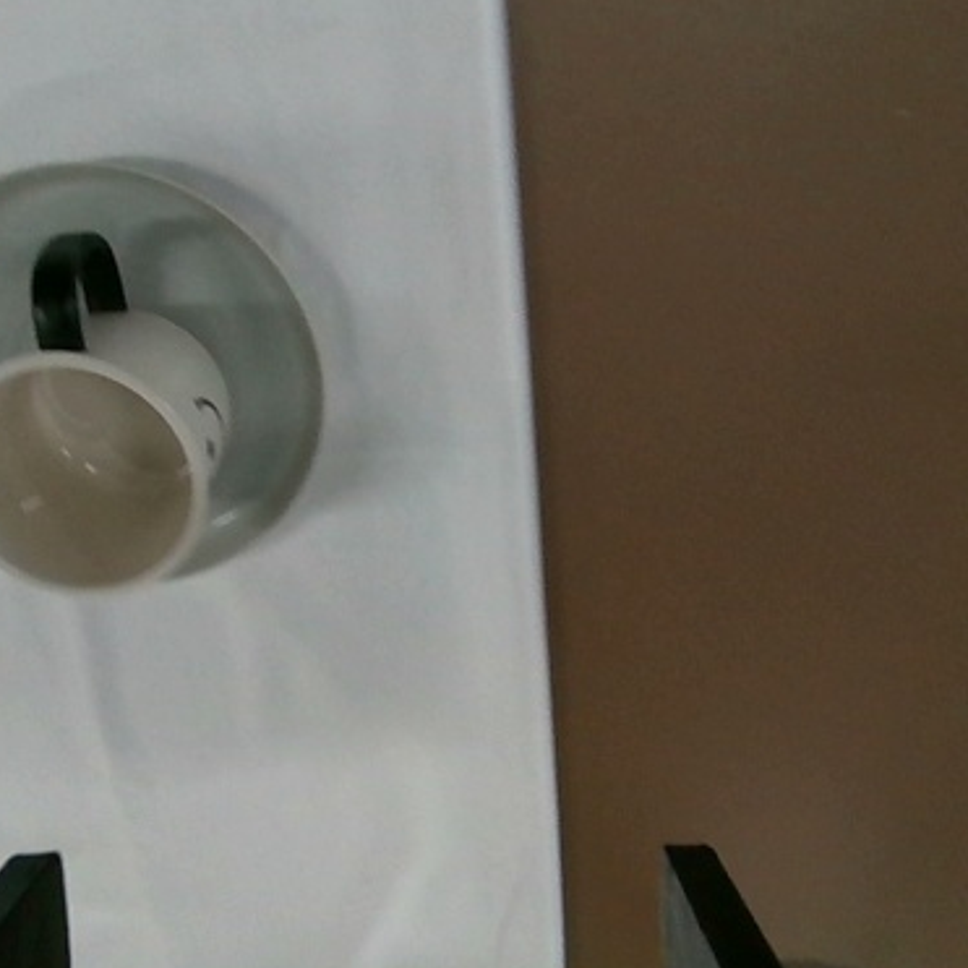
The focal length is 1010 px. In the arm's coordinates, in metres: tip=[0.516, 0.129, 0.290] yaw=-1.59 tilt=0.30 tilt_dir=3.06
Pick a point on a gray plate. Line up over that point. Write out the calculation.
Gray plate: pixel (257, 340)
Spot straight below the gripper: (409, 362)
Gap right in the image: about -0.063 m
Gap up in the image: about 0.012 m
Image right, in the arm's axes = (cos(yaw), sin(yaw)) = (cos(-1.59), sin(-1.59)) = (-0.019, -1.000)
Image up, in the arm's axes = (-sin(yaw), cos(yaw)) = (1.000, -0.019)
Move = gap right * image right + gap up * image up = -0.063 * (-0.019, -1.000) + 0.012 * (1.000, -0.019) = (0.013, 0.063) m
Goal = tip + move = (0.516, 0.129) + (0.013, 0.063) = (0.529, 0.192) m
Length of the move = sqrt(0.013^2 + 0.063^2) = 0.064 m
Lined up before the move (within 0.02 m)? 0.064 >= 0.02, so no
